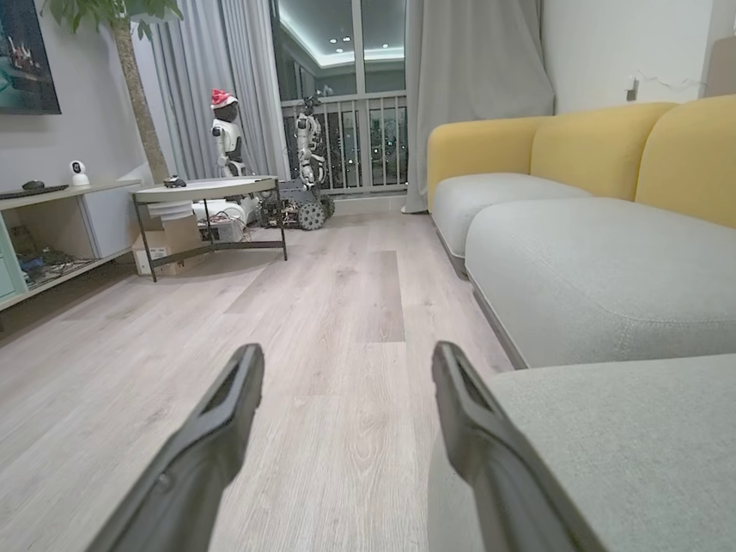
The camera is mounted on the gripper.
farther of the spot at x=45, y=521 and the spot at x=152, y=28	the spot at x=152, y=28
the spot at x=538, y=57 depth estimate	3.06 m
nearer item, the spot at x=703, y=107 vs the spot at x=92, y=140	the spot at x=703, y=107
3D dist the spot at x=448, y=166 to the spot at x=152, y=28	2.44 m
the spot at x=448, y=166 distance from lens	2.71 m
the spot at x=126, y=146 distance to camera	2.72 m
